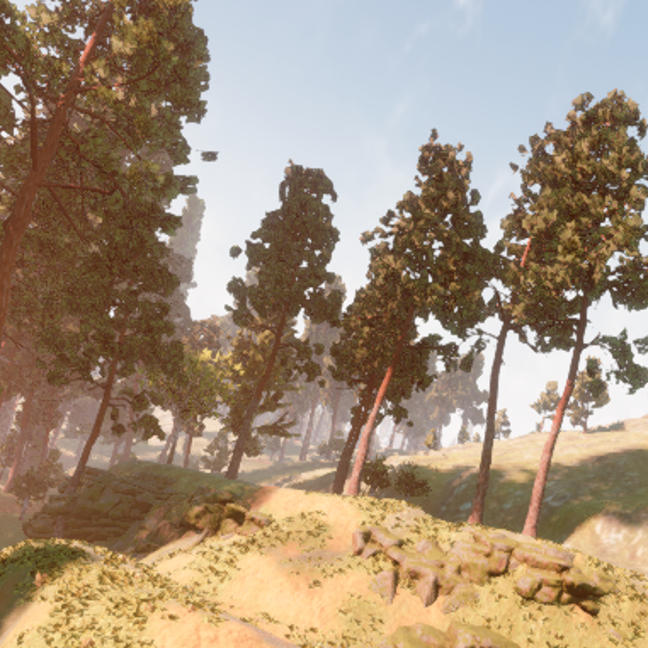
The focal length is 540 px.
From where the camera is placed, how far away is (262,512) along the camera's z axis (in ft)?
121

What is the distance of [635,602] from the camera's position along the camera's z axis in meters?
25.7

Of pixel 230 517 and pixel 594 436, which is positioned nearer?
pixel 230 517

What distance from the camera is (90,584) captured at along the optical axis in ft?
80.8

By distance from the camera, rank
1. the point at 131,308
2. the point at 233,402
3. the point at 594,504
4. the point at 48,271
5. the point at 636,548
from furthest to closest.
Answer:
the point at 233,402 > the point at 48,271 > the point at 131,308 > the point at 594,504 > the point at 636,548

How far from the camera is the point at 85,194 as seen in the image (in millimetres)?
53790

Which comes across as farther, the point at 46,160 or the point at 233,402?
the point at 233,402

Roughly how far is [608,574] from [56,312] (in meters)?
48.3

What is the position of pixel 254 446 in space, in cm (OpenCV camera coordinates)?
(-828, 1549, 6786)

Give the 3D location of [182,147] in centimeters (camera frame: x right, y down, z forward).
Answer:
(-1046, -1324, 4762)

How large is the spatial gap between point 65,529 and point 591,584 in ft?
135

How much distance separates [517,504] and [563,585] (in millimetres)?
19898

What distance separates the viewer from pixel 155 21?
49222 mm

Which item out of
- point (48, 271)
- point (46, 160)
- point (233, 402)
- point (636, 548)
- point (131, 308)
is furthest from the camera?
point (233, 402)

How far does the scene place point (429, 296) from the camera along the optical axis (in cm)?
3979

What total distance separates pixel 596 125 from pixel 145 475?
149ft

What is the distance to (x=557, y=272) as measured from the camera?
132 feet

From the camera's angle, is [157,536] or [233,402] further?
[233,402]

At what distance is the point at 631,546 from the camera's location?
34.8 meters

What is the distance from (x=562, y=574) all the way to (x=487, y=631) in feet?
17.4

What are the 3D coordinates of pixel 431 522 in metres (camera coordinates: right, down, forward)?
(7.10, 13.25, 33.92)

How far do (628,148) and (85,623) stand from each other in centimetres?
4385

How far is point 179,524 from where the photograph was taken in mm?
39983
